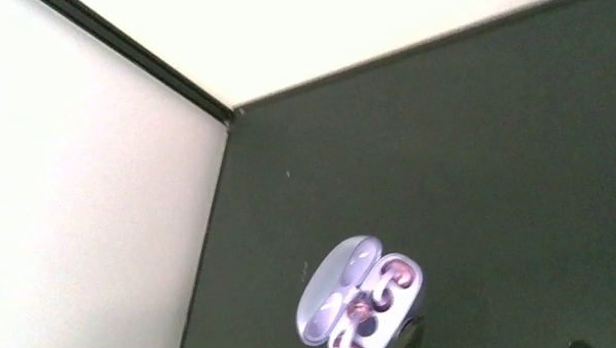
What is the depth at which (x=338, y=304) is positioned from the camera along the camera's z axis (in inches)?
8.58

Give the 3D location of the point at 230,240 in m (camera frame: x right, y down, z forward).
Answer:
(-0.147, 0.127, 0.840)

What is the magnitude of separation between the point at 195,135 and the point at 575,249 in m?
0.765

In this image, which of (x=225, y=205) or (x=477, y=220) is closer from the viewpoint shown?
(x=477, y=220)

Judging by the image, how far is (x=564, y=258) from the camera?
485mm

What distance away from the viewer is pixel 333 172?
29.68 inches

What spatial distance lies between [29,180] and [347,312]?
68.2 centimetres

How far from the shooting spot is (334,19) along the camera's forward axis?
748 millimetres

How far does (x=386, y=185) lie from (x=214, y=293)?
38.0 cm

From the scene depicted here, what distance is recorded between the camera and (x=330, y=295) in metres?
0.222

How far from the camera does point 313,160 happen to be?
0.796 metres

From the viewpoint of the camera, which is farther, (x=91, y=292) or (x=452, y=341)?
(x=91, y=292)

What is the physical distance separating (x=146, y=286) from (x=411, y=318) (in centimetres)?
70.8

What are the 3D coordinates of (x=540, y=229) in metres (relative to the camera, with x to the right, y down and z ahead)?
(0.276, 0.065, 0.513)

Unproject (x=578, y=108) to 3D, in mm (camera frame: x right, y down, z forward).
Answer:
(339, -82, 550)

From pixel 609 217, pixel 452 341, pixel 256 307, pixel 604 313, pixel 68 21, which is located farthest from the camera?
pixel 68 21

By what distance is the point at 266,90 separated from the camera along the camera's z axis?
96.6cm

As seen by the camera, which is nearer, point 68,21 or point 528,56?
point 528,56

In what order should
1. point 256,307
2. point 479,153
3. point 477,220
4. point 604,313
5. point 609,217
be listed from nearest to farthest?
point 604,313 < point 609,217 < point 477,220 < point 479,153 < point 256,307

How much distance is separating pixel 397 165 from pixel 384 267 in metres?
0.472

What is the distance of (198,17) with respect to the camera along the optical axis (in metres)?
0.798

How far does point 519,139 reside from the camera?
0.579 metres

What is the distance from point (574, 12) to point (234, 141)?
65.7 cm
